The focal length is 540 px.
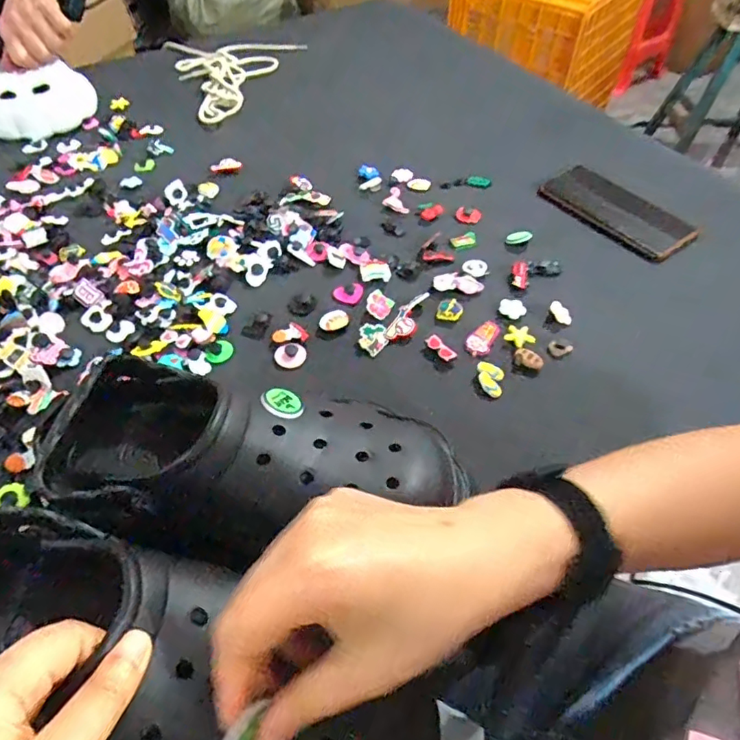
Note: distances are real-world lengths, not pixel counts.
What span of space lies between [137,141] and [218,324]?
357 millimetres

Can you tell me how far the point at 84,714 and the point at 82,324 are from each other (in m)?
0.38

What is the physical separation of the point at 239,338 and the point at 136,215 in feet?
0.73

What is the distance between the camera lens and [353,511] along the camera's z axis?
228 mm

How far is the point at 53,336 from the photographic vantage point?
48.1 centimetres

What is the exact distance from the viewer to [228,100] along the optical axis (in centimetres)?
74.5

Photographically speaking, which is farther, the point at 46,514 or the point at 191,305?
the point at 191,305

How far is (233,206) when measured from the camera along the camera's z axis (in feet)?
1.98

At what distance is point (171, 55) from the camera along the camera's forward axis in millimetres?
874

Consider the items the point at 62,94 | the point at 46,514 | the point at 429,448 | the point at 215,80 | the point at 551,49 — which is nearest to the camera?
the point at 46,514

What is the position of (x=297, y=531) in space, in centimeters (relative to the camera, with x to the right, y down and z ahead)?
(-2.9, 6.4, 21.5)

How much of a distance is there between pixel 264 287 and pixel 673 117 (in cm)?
211.3

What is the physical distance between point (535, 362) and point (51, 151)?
25.38 inches

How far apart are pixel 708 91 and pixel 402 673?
268.3 centimetres

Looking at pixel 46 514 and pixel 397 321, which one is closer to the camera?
pixel 46 514

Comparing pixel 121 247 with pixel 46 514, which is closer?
pixel 46 514

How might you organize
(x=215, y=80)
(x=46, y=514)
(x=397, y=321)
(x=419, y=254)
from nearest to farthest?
(x=46, y=514), (x=397, y=321), (x=419, y=254), (x=215, y=80)

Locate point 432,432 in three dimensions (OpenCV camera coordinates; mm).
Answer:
(41, 41, 356)

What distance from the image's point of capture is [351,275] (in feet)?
1.73

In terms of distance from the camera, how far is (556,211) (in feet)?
1.92

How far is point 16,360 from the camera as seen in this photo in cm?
46.3

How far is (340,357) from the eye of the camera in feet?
1.55

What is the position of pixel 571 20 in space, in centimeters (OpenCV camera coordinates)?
(52.2, -90.6, 139.9)
